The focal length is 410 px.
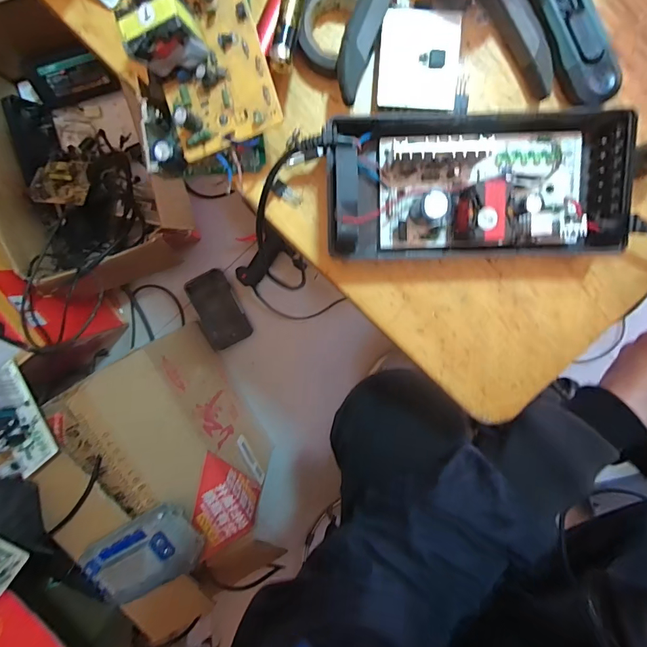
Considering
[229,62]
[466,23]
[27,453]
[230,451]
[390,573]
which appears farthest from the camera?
[230,451]

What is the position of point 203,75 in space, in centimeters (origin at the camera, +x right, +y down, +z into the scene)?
(-6.6, -13.7, 22.5)

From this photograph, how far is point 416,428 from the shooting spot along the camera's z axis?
0.37 meters

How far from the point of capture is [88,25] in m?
0.27

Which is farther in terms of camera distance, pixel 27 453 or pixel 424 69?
pixel 27 453

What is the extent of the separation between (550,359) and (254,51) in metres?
0.27

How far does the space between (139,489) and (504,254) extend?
1.774 ft

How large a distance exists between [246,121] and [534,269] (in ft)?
0.69

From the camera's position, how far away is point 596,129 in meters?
0.26

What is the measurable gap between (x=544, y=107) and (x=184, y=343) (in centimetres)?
61.9

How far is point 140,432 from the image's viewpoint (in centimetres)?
56.3

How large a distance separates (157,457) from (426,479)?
1.291 ft

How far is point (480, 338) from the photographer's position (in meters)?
0.29

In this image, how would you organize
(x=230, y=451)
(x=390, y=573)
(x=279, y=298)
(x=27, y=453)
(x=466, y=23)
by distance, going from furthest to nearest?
1. (x=279, y=298)
2. (x=230, y=451)
3. (x=27, y=453)
4. (x=390, y=573)
5. (x=466, y=23)

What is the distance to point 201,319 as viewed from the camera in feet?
2.73

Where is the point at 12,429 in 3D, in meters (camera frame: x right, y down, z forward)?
(-0.410, 0.140, 0.541)

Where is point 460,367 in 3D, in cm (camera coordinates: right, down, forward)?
(9.8, 3.1, 29.1)

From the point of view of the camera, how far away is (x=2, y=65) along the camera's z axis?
71.9cm

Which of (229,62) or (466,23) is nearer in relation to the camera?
(229,62)

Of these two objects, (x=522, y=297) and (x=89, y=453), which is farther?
(x=89, y=453)

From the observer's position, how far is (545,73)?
25.0cm

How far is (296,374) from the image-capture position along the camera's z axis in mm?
879

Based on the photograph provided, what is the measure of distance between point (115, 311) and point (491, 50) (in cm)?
79.9
